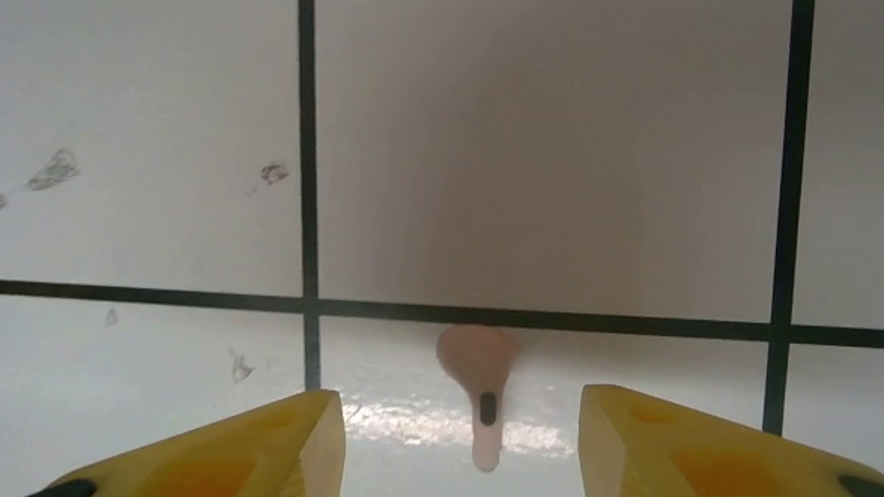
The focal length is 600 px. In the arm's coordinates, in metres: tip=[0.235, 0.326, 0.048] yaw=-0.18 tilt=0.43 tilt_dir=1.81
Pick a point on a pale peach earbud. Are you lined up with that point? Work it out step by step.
Pale peach earbud: at (477, 364)
Going straight down, the gripper lands at: (486, 353)
Gap right in the picture: about -0.002 m
Gap up in the picture: about -0.002 m
Picture right, in the arm's axes = (cos(yaw), sin(yaw)) = (cos(-0.18), sin(-0.18)) = (0.984, -0.179)
Picture up, in the arm's axes = (-sin(yaw), cos(yaw)) = (0.179, 0.984)
Move = gap right * picture right + gap up * picture up = -0.002 * (0.984, -0.179) + (-0.002) * (0.179, 0.984) = (-0.002, -0.002) m
New position = tip + move = (0.235, 0.326) + (-0.002, -0.002) = (0.233, 0.324) m
Length of the move = sqrt((-0.002)^2 + (-0.002)^2) = 0.003 m
Lined up (within 0.02 m)? 0.003 < 0.02, so yes
